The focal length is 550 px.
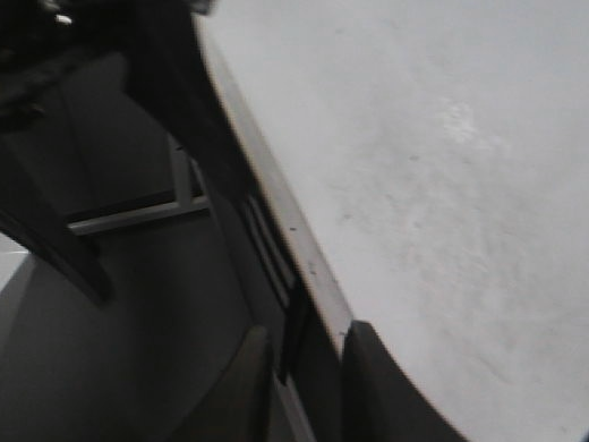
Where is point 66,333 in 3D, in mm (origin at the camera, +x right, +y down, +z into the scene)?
(-500, 247, 1235)

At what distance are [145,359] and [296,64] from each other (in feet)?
3.157

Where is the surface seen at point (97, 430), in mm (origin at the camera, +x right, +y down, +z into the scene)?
(-396, 421, 1139)

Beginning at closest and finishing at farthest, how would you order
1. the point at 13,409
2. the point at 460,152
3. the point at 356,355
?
the point at 356,355
the point at 460,152
the point at 13,409

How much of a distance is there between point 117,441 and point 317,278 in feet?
3.139

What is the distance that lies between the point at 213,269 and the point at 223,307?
100mm

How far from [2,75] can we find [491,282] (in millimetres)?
230

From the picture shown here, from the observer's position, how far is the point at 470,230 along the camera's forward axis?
0.956 feet

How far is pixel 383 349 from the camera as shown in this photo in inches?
4.00

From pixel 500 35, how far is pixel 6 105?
0.246 metres

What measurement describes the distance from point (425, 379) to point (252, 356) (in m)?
0.216

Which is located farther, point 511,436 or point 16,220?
point 511,436

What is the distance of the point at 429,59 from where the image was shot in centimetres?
33.0

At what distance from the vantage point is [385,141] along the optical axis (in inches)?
13.36

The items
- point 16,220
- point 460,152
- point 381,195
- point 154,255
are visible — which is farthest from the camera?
point 154,255

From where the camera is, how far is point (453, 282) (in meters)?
0.291

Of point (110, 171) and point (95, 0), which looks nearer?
point (95, 0)

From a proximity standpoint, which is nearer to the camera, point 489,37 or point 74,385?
point 489,37

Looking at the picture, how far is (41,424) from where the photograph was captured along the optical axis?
44.72 inches

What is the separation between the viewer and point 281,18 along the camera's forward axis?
42.7cm

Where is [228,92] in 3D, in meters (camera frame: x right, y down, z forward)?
(-0.054, -0.104, 0.449)

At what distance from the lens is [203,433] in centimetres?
7.4

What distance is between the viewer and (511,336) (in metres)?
0.266
